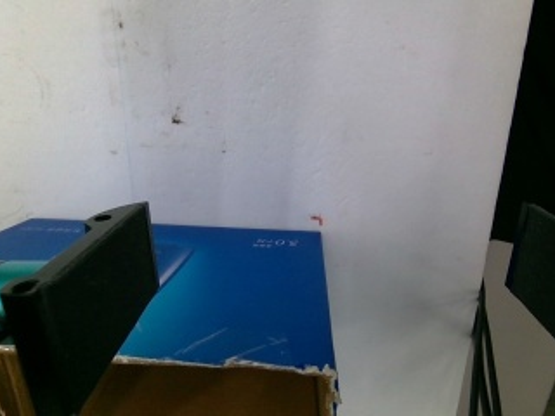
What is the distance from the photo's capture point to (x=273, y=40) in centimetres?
27.1

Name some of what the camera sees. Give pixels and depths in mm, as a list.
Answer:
- box (235, 295): 210 mm

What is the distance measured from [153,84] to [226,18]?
0.072m

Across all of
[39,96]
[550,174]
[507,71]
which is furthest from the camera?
[550,174]

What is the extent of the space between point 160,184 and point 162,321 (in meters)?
0.145

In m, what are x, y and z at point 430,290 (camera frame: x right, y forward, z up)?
(0.134, 0.321, -0.072)

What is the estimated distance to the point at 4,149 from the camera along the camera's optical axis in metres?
0.305

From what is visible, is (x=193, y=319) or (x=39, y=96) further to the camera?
(x=39, y=96)

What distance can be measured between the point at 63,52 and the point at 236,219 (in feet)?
0.576

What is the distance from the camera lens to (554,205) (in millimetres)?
378

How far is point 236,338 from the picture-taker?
17.4 cm

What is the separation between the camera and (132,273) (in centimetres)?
8.8

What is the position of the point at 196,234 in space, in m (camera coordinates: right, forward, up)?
(-0.062, 0.295, -0.021)

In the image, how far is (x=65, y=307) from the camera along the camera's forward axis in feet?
0.217

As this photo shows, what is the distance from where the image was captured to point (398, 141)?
0.286m

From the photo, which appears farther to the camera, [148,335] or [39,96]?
[39,96]

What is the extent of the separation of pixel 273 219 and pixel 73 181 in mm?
162

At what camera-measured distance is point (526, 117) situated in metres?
0.355
